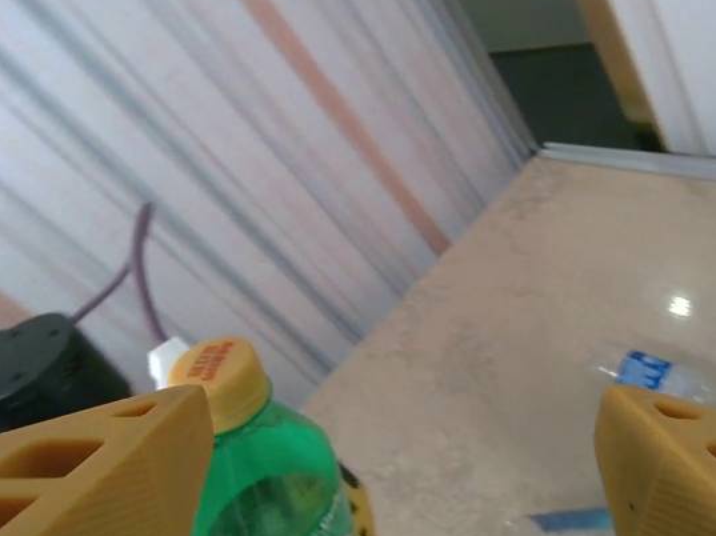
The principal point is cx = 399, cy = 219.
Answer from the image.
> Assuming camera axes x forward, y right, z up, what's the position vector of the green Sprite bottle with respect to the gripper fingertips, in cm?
(9.3, -4.6, -6.3)
